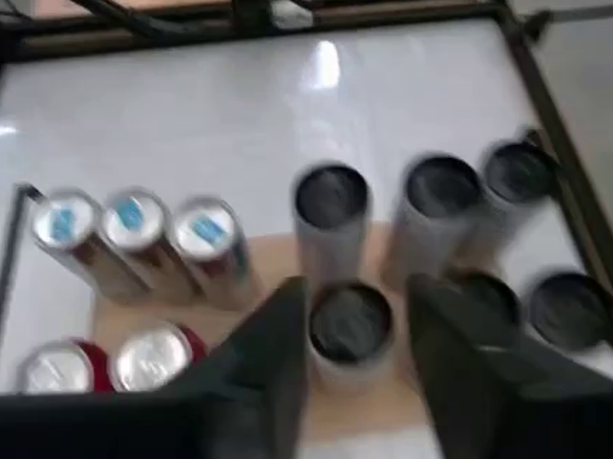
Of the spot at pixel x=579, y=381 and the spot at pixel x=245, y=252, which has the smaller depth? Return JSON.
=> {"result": "spot at pixel x=579, y=381"}
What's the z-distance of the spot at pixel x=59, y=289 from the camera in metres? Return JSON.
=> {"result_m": 0.510}
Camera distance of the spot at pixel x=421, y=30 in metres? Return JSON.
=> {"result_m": 0.680}
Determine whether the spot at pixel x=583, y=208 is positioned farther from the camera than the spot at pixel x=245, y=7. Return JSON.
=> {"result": false}
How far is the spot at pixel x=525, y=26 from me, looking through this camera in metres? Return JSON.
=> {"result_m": 0.651}
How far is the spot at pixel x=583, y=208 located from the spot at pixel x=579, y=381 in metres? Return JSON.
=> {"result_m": 0.545}
